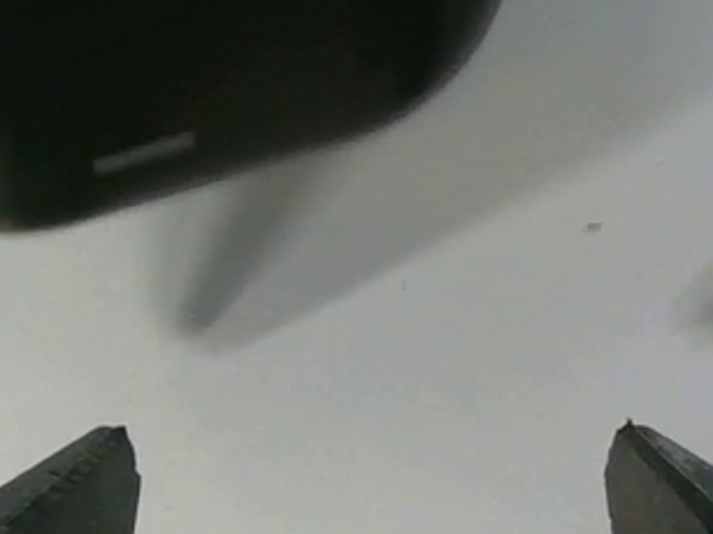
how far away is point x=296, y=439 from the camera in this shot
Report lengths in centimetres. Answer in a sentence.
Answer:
The depth of point x=296, y=439 is 17.6 cm.
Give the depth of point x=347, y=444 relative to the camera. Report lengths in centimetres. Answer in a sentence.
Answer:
Along the camera's viewing axis, point x=347, y=444 is 17.8 cm out.
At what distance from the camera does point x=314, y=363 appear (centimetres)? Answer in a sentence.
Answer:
Point x=314, y=363 appears at a camera distance of 15.5 cm.
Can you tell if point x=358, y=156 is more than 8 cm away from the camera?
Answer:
Yep.
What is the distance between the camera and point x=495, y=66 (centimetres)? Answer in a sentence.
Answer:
From the viewpoint of this photo, point x=495, y=66 is 10.7 cm away.
